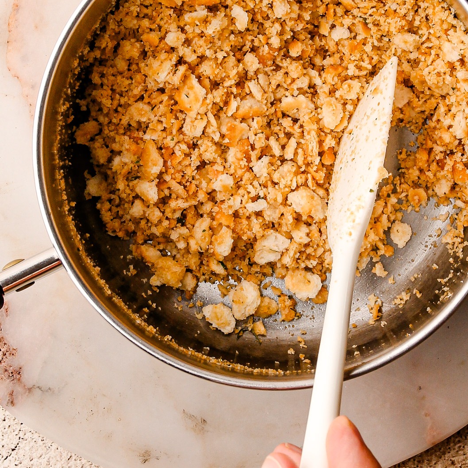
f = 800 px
As the crow flies, the spatula head at (361, 160) to the cracker crumb pile at (273, 113) is 2.3 inches.
The distance of the point at (236, 43) from the point at (233, 107) is about 1.2 inches.
The depth of the cracker crumb pile at (273, 113) is 14.6 inches.
In the real scene, the point at (417, 40) and the point at (300, 138) are separated by 2.7 inches, point to point.
The spatula head at (361, 160) lies at roughly 13.2 inches from the camera.
The distance from the camera to the point at (417, 40) comes out to 14.1 inches.
